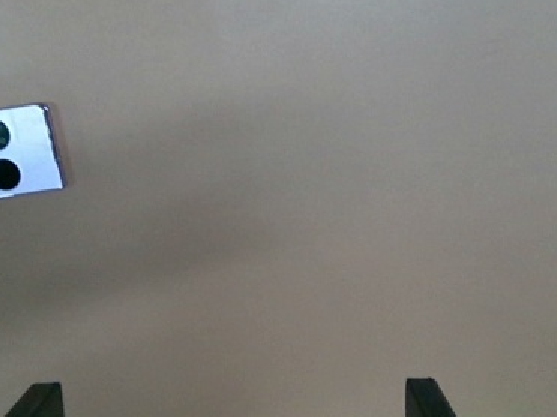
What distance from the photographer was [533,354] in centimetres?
63.6

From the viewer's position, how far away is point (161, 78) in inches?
21.54

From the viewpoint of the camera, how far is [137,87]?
550 millimetres

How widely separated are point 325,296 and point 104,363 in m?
0.25

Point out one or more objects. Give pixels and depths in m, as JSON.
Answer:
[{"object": "phone", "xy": [17, 150], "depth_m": 0.549}]

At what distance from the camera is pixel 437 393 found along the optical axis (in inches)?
5.54

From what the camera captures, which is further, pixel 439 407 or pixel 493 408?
pixel 493 408

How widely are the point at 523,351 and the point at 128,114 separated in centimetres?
48.4

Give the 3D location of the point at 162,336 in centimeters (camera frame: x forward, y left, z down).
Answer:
(63.0, 12.4, 13.7)

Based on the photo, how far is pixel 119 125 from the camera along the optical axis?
0.56 m

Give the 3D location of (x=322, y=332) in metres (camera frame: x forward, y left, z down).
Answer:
(0.628, -0.046, 0.132)

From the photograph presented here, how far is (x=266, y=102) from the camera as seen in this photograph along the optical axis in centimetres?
55.4

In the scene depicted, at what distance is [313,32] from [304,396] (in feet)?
1.28

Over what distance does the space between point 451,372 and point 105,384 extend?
379mm

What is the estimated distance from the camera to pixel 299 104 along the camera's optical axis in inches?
21.83

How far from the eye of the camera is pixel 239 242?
59.7cm

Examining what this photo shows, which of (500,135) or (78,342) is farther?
(78,342)

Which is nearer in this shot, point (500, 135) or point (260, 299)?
point (500, 135)
